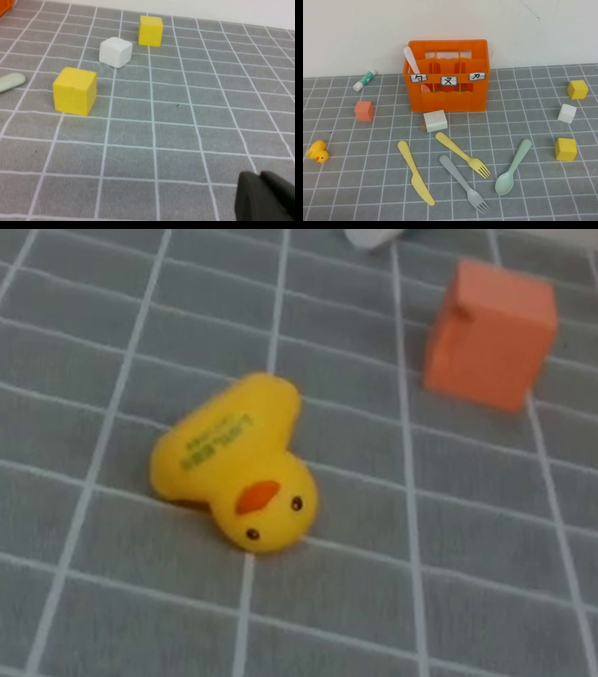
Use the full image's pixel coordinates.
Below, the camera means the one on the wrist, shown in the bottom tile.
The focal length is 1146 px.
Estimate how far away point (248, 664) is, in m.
0.28
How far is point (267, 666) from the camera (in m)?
0.28
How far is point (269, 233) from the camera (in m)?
0.48
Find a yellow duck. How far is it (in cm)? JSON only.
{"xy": [235, 456], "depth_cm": 29.7}
